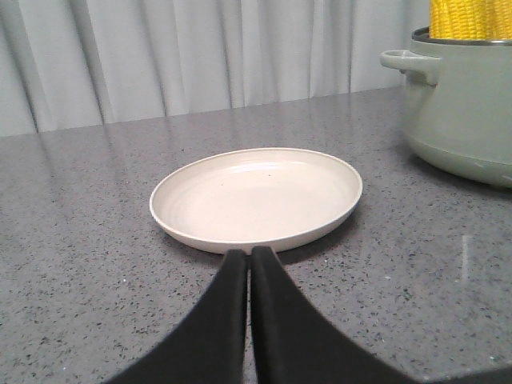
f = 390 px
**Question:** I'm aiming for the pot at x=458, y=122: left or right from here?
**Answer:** right

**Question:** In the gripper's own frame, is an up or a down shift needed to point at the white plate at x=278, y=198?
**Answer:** down

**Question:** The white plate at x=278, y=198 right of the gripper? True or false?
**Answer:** true

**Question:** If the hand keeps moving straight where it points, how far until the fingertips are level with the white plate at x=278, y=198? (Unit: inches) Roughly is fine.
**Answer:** 10 in

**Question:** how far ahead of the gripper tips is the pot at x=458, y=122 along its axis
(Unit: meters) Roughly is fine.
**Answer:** 0.24 m

